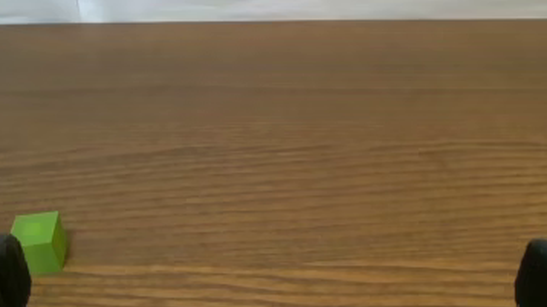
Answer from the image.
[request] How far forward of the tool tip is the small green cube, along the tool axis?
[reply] ~133 millimetres
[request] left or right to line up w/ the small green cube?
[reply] Left
